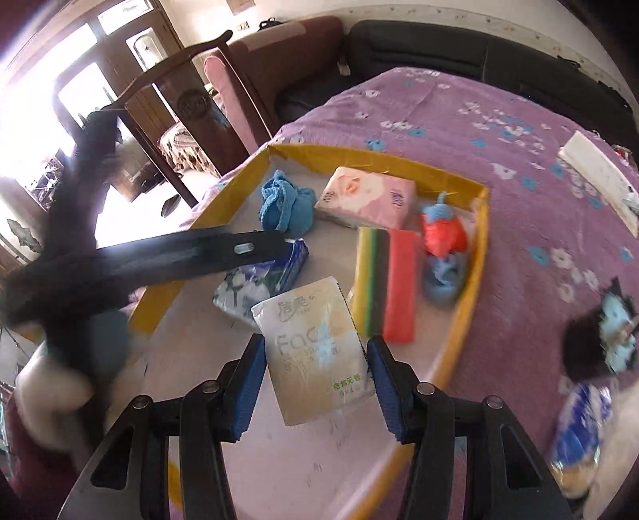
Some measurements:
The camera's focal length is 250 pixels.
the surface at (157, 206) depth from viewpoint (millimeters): 1880
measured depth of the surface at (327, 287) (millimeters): 129
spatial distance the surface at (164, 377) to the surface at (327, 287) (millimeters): 180
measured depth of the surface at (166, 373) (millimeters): 184
